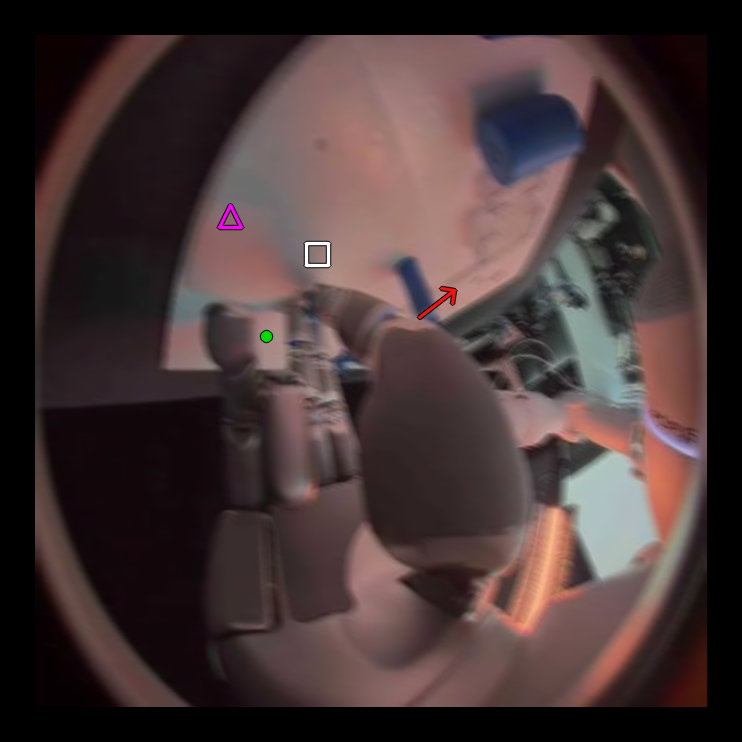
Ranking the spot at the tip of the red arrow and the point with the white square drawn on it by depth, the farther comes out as the spot at the tip of the red arrow.
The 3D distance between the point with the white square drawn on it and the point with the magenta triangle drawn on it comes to 5 cm.
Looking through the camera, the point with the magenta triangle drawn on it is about 6 cm away.
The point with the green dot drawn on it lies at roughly 16 cm from the camera.
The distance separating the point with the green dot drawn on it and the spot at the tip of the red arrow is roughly 23 cm.
